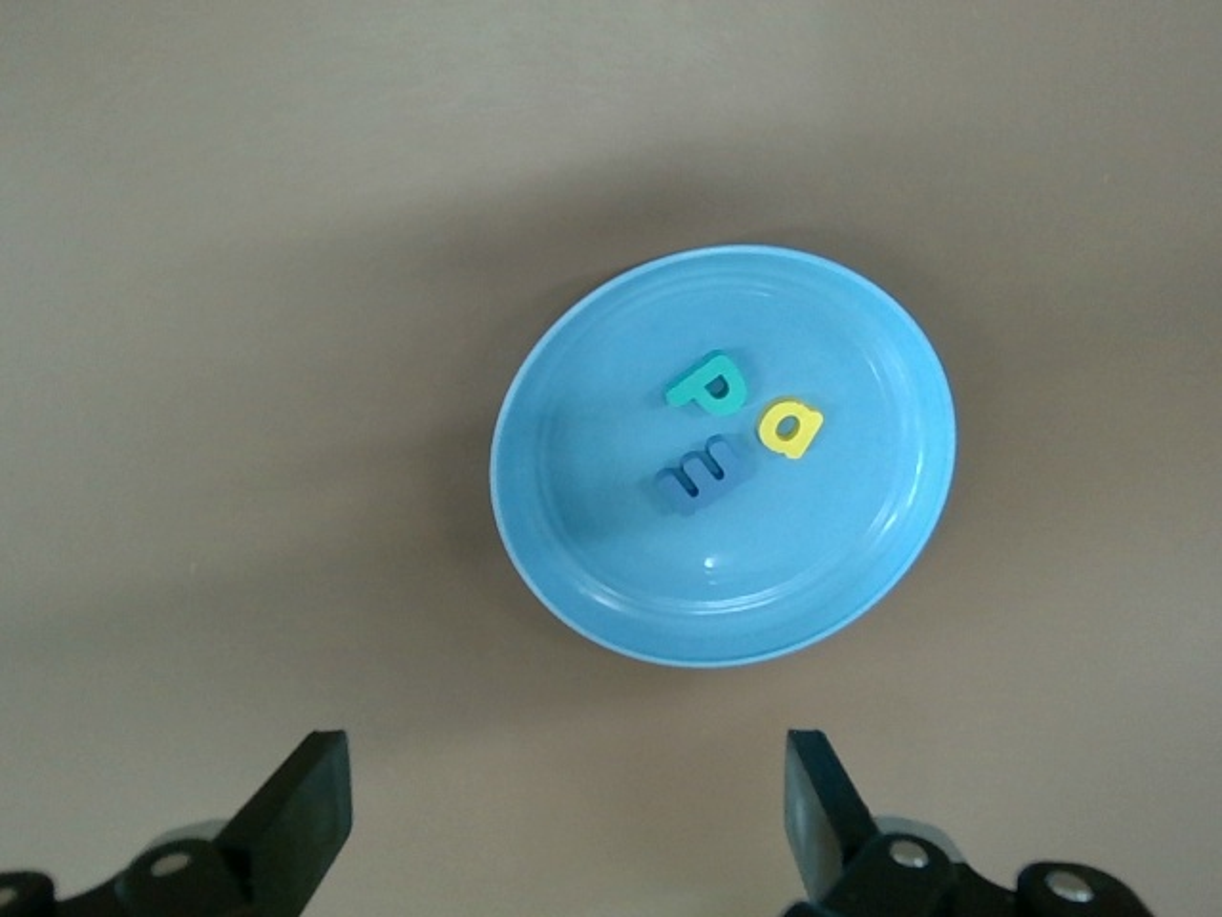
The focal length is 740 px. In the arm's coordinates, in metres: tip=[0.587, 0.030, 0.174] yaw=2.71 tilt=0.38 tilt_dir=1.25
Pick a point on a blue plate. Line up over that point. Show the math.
Blue plate: pixel (680, 507)
Spot straight below the gripper: (573, 431)
Offset right in the picture ≈ 0.047 m
Offset up in the picture ≈ -0.038 m
Picture right, in the arm's axes = (cos(yaw), sin(yaw)) = (cos(2.71), sin(2.71)) = (-0.908, 0.418)
Picture up, in the arm's axes = (-sin(yaw), cos(yaw)) = (-0.418, -0.908)
Move = offset right × picture right + offset up × picture up = 0.047 × (-0.908, 0.418) + (-0.038) × (-0.418, -0.908) = (-0.027, 0.054) m
Goal = tip + move = (0.587, 0.030) + (-0.027, 0.054) = (0.560, 0.084) m
Distance to move = √((-0.027)² + 0.054²) = 0.060 m
Lined up already (within 0.02 m)? 0.060 ≥ 0.02, so no
